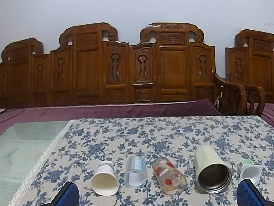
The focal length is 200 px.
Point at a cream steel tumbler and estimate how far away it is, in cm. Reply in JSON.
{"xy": [212, 174], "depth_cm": 50.5}
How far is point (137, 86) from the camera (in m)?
1.560
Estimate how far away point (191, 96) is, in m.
1.591
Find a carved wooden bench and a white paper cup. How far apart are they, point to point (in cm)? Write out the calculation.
Carved wooden bench: pixel (107, 74), depth ≈ 154.4 cm
White paper cup: pixel (104, 184), depth ≈ 47.0 cm
Gap across the image ≈ 62.5 cm
Depth gap = 154.4 - 47.0 = 107.4 cm
Distance = √(gap across the image² + depth gap²) = √(62.5² + 107.4²) = 124.3 cm
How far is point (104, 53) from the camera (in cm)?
151.6
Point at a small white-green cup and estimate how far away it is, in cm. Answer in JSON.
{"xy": [250, 173], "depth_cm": 50.0}
